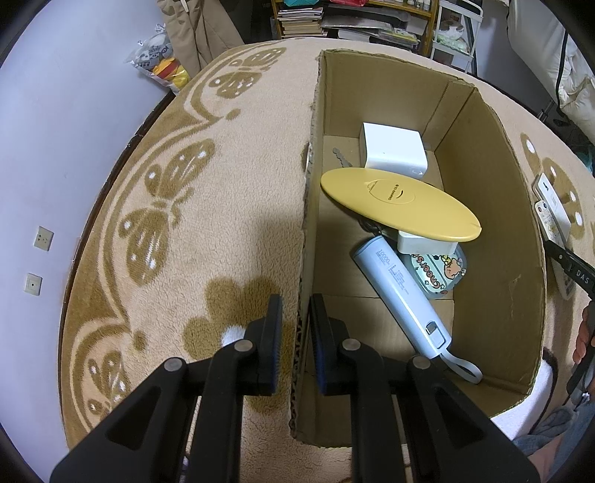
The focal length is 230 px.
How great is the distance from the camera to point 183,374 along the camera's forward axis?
6.0cm

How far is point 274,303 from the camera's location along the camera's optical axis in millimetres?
104

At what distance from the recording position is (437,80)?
128 millimetres

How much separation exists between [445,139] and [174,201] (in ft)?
1.019

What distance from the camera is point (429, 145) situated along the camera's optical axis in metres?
0.209

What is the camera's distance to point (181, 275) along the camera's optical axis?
0.206 m

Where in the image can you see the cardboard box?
[494,222]

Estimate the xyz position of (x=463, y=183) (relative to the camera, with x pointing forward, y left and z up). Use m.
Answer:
(0.165, -0.157, 0.055)

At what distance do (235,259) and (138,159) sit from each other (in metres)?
0.255

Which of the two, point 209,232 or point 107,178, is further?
point 107,178

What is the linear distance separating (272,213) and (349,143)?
0.365 ft

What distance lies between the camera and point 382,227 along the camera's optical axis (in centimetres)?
18.0

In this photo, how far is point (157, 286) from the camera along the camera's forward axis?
0.679ft

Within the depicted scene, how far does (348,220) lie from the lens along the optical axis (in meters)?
0.198

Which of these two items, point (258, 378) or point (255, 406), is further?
point (255, 406)

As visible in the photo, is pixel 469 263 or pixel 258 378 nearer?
pixel 258 378

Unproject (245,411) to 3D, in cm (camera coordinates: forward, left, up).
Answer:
(15.7, 4.2, -14.7)

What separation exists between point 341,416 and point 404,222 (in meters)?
0.159
